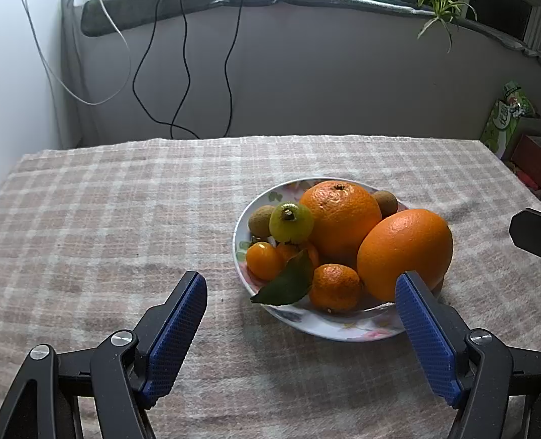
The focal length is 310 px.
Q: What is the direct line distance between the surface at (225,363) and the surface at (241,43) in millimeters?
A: The segment joining the surface at (225,363) and the surface at (241,43) has a length of 590mm.
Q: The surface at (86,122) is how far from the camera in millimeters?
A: In camera coordinates, the surface at (86,122) has a depth of 634mm.
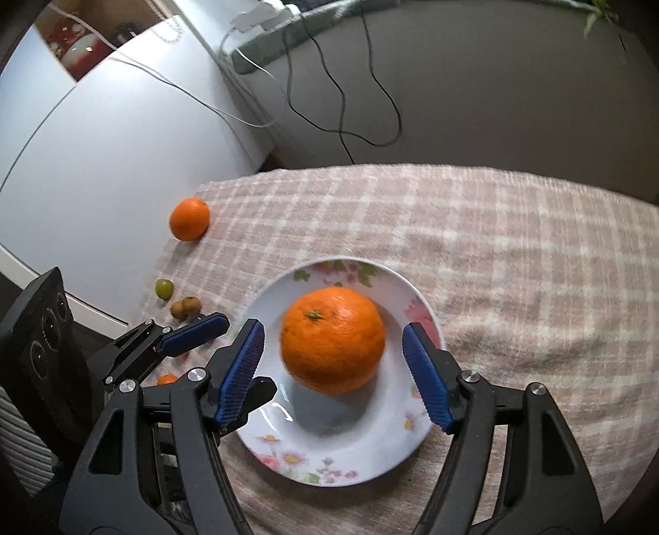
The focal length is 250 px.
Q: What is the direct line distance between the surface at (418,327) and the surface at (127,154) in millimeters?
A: The segment joining the surface at (418,327) and the surface at (127,154) has a length of 558mm.
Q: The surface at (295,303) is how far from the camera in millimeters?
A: In camera coordinates, the surface at (295,303) has a depth of 179mm.
